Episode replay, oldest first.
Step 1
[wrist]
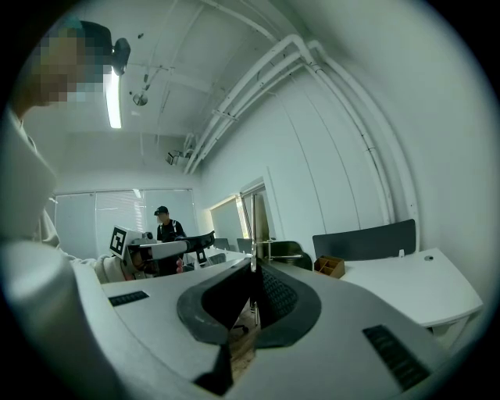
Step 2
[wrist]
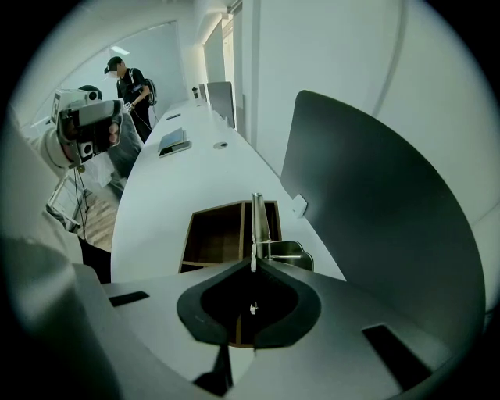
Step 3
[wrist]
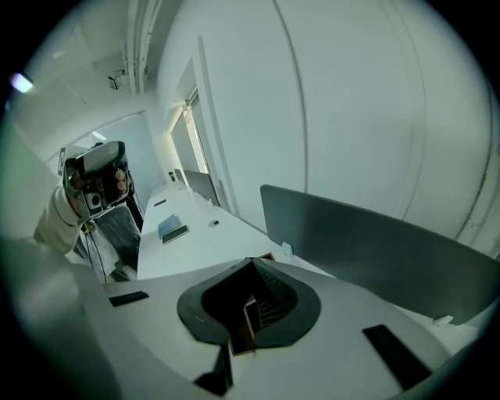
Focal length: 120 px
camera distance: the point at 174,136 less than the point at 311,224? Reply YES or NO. NO
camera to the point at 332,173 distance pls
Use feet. 0.9 feet.
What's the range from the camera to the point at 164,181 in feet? Close to 7.2 feet.
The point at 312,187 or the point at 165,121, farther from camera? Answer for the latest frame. the point at 165,121
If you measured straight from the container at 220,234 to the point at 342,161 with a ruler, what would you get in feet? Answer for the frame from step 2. Somewhere around 0.9 feet.
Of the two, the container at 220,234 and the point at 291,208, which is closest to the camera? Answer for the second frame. It looks like the container at 220,234 is nearer.
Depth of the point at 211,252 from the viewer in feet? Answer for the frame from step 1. Around 7.2 feet.
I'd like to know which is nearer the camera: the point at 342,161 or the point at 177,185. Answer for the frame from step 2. The closer one is the point at 342,161.
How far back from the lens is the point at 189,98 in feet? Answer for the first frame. It's 5.6 feet away.
